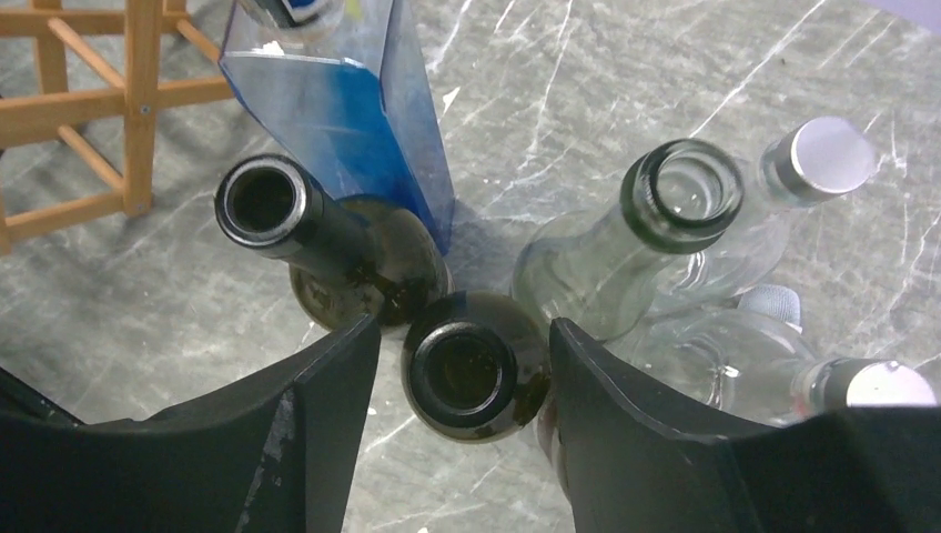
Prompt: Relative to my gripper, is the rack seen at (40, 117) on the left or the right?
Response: left

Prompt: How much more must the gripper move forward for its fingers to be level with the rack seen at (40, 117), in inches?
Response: 8.1 inches

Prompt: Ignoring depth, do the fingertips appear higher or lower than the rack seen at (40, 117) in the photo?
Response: lower

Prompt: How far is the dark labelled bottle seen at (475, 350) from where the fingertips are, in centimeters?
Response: 1.9 centimeters

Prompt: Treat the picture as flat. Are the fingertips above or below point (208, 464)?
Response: above

